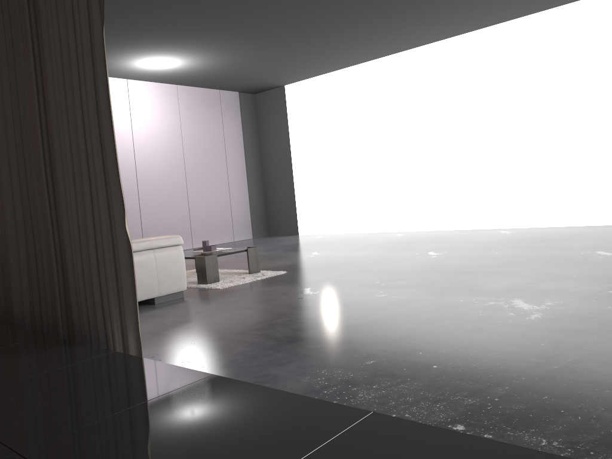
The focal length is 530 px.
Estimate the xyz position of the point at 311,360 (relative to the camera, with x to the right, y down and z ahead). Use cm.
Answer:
(3, 72, 244)

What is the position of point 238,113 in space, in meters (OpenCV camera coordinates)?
(-1.36, -1.81, 10.73)

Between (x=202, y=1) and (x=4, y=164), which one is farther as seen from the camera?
(x=202, y=1)

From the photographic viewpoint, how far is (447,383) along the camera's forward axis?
6.55ft

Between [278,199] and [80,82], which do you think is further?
[278,199]

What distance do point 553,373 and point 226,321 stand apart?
2.03m

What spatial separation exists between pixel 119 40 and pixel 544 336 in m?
6.27

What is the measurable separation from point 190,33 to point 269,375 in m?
5.59

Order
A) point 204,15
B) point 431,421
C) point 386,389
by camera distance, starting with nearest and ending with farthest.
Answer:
point 431,421, point 386,389, point 204,15

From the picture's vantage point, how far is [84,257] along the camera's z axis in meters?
2.17

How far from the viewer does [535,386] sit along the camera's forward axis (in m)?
1.90

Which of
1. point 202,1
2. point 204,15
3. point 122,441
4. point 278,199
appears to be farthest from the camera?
point 278,199

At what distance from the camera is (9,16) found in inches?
99.5

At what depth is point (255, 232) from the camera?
35.8 feet

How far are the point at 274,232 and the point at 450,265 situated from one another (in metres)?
6.53

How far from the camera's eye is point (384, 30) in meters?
7.51

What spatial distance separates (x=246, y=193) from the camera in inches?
424

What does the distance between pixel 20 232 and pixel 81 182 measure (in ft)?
2.32

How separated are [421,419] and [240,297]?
8.72 ft

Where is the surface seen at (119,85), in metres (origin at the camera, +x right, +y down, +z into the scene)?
(-3.09, -1.95, 8.78)

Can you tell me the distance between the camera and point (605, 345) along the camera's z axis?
2.27 metres

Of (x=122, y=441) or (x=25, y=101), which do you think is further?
(x=25, y=101)

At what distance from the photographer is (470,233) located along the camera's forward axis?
25.1 feet
